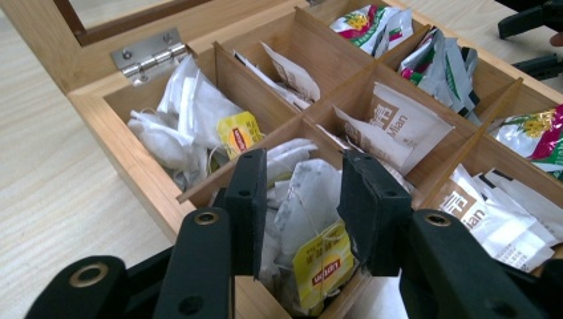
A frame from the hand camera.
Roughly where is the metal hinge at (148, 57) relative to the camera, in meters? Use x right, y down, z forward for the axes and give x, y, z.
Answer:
(-0.072, -0.055, 0.155)
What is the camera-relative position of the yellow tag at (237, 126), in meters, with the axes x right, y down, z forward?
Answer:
(-0.023, -0.017, 0.152)
